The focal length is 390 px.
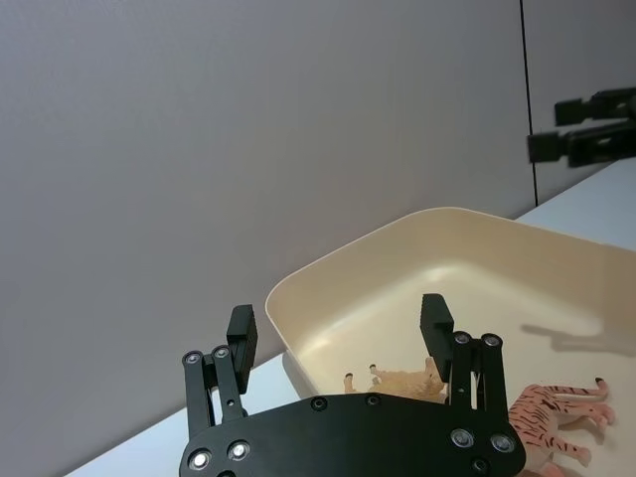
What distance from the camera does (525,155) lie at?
0.525 meters

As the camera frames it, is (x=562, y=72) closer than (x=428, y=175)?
No

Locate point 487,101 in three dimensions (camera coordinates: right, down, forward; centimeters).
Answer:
(20.3, -15.8, 47.1)

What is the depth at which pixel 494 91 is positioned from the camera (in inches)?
18.57

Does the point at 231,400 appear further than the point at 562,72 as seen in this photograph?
No

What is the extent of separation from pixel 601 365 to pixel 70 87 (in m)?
0.457

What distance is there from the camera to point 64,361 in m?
0.325

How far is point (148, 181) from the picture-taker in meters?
0.324

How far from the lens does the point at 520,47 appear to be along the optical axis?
470 mm

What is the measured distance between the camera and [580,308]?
343 millimetres

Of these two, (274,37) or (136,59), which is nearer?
(136,59)

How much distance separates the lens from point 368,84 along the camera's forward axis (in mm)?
396

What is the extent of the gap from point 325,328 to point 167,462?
186 mm

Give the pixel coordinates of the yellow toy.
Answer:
(397, 380)

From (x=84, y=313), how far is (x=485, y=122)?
1.556 ft

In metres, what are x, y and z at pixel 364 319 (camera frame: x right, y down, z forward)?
(0.048, 0.095, 0.427)

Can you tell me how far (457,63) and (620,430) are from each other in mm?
371

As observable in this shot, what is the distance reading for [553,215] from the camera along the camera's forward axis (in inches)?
21.04
